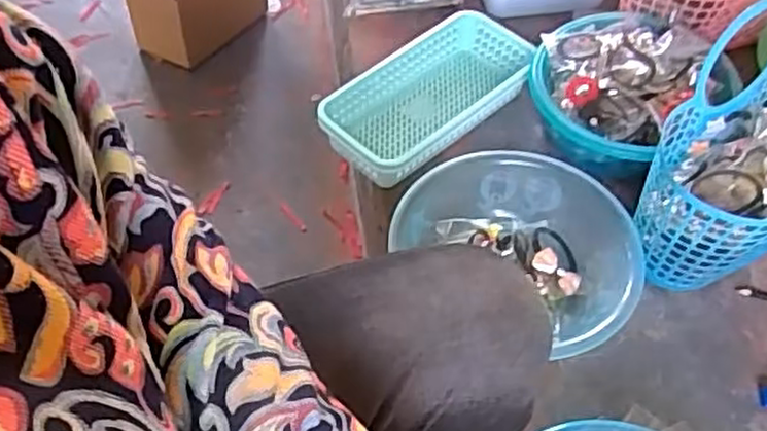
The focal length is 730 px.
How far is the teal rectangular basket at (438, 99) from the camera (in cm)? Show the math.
Edges: (340, 156), (520, 36)
Physical size ≈ 25.9 cm
Size in the image = √((520 − 340)² + (156 − 36)²) = 216 px
Depth = focal length × physical size ÷ size in the image = 730 × 25.9 ÷ 216 = 87.5 cm
